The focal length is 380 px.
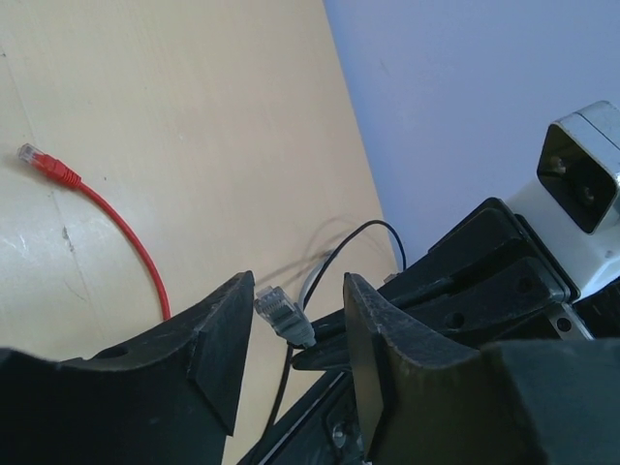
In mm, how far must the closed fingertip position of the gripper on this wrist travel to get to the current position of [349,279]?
23

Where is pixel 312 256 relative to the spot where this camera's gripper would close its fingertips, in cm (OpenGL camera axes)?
(0.5, -1.0, -39.9)

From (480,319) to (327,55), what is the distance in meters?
0.677

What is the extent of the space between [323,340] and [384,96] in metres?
0.669

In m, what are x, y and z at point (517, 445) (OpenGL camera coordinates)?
(0.019, -0.019, -0.034)

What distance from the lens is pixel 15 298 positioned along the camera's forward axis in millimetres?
254

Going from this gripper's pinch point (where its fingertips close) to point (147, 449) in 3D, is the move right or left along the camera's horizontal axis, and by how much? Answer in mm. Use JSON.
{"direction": "left", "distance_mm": 23}

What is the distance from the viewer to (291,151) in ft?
1.824

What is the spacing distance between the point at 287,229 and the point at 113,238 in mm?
237

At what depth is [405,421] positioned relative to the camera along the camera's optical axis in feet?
0.208

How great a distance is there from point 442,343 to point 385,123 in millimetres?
735

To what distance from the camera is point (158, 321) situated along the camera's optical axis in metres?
0.334

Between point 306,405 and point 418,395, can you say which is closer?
point 418,395

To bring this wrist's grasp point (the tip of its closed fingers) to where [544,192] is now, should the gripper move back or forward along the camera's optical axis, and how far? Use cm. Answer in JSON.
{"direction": "forward", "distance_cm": 2.6}

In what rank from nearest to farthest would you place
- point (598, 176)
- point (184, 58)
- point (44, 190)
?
point (598, 176) < point (44, 190) < point (184, 58)

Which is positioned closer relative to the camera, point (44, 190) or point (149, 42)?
point (44, 190)

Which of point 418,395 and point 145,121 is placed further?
point 145,121

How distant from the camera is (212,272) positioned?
39.5 cm

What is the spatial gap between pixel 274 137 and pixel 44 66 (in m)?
0.283

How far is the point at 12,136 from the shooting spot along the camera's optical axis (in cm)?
27.1

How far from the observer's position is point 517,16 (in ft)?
2.009

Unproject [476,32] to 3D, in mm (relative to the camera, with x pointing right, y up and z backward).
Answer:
(281, 354, -646)

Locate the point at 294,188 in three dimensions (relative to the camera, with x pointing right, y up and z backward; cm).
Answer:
(-2.5, 7.1, -54.7)

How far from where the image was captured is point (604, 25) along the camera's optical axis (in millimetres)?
563

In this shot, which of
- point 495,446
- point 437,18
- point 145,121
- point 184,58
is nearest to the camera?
point 495,446

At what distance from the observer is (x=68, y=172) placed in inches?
11.32

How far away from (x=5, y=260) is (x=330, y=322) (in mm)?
229
